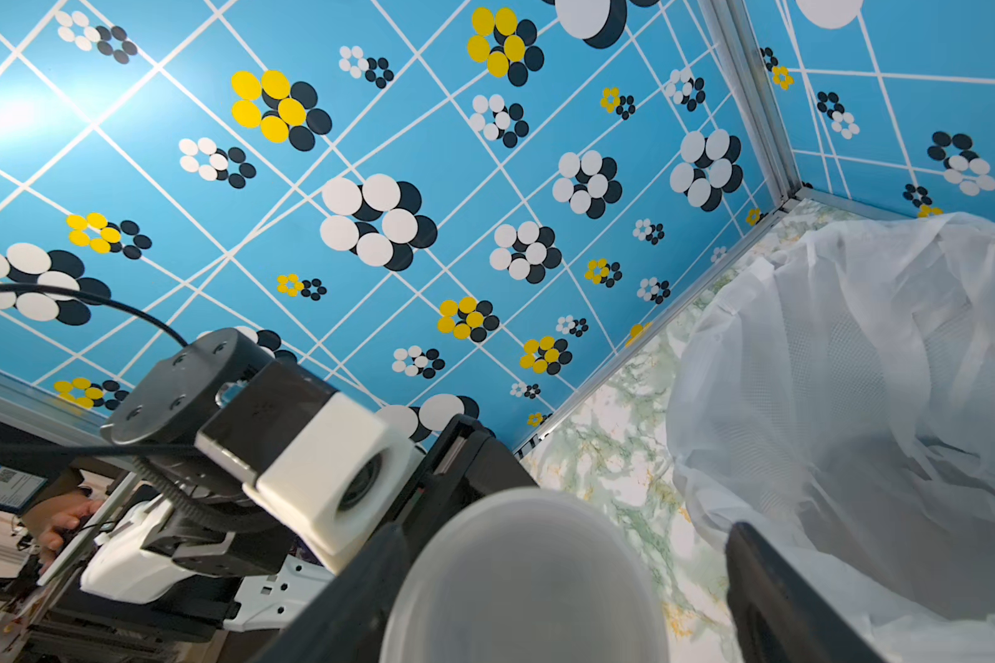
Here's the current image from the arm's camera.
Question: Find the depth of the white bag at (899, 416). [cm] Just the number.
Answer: 38.4

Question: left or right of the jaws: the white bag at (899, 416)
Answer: right

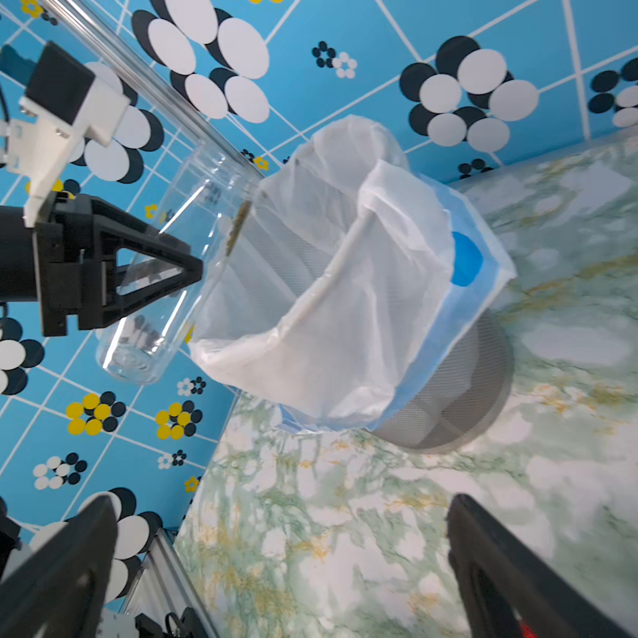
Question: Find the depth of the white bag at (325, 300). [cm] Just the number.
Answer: 21.8

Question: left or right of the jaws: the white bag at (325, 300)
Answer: right

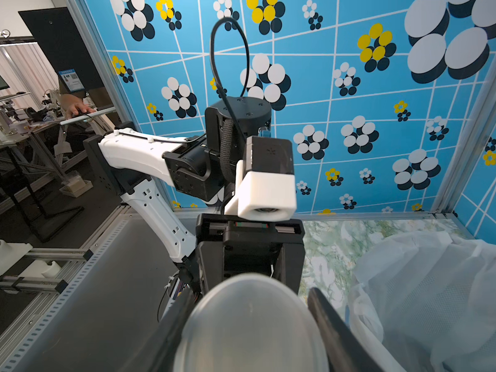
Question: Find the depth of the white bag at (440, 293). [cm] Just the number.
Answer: 32.6

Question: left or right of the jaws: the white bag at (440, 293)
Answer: right

